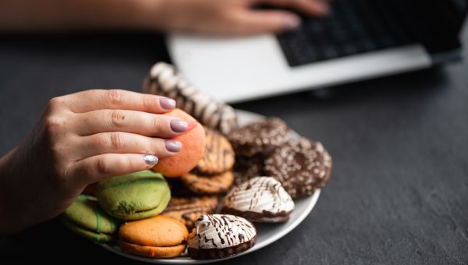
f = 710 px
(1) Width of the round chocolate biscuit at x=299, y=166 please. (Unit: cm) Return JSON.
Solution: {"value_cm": 5}
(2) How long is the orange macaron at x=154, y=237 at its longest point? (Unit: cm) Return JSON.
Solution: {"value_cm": 4}
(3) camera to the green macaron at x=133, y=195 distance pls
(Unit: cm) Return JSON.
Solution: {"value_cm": 46}
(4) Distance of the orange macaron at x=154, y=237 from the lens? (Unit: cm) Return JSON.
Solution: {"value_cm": 45}
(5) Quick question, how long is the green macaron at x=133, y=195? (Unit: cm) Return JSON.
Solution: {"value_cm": 5}
